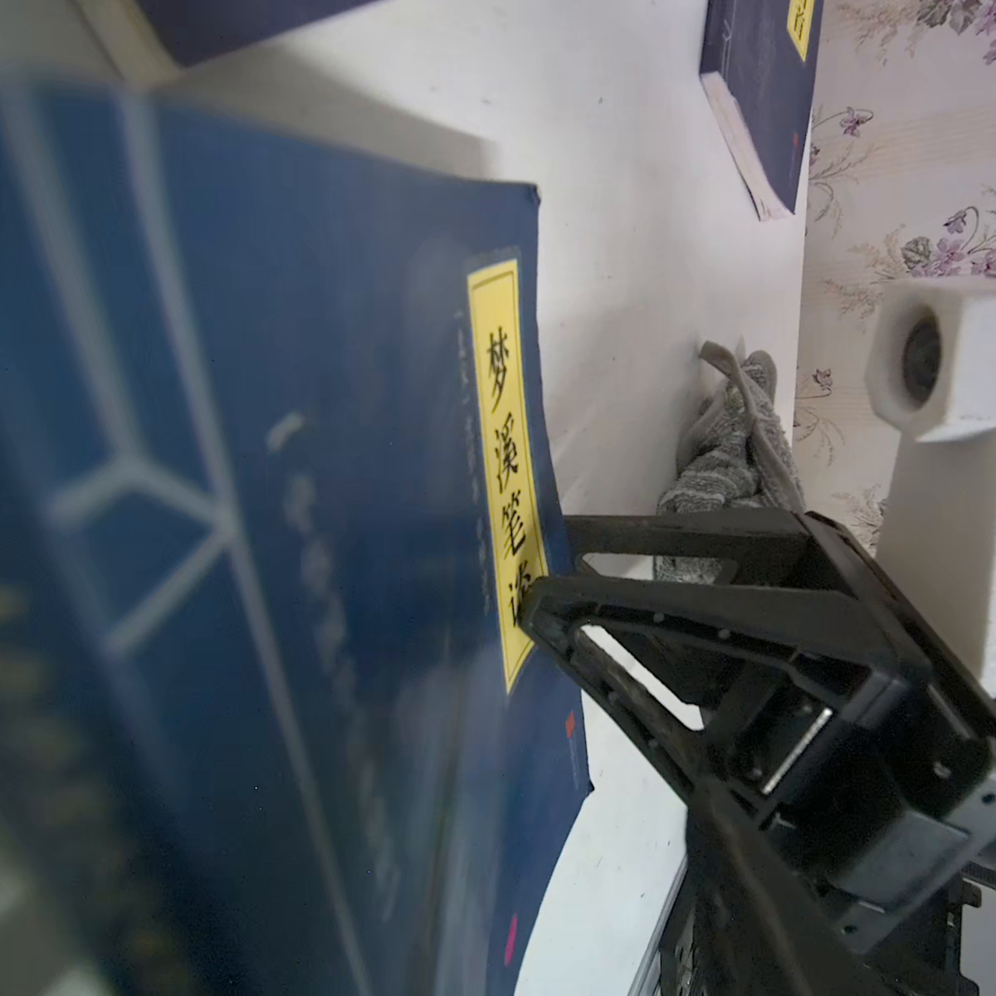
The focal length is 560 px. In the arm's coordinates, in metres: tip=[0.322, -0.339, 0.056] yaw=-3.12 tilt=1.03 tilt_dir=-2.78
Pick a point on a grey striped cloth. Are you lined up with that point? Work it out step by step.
Grey striped cloth: pixel (736, 456)
Spot straight below the gripper: (373, 721)
Offset right in the image: about 0.195 m
Offset up in the image: about 0.035 m
Image right, in the arm's axes = (cos(yaw), sin(yaw)) = (cos(-3.12), sin(-3.12)) = (-1.000, -0.022)
Image up, in the arm's axes = (-sin(yaw), cos(yaw)) = (0.022, -1.000)
Move = offset right * image right + offset up * image up = 0.195 * (-1.000, -0.022) + 0.035 * (0.022, -1.000) = (-0.194, -0.039) m
Goal = tip + move = (0.322, -0.339) + (-0.194, -0.039) = (0.128, -0.378) m
Length of the move = sqrt((-0.194)^2 + (-0.039)^2) = 0.198 m
Lined up (within 0.02 m)? 0.198 >= 0.02, so no
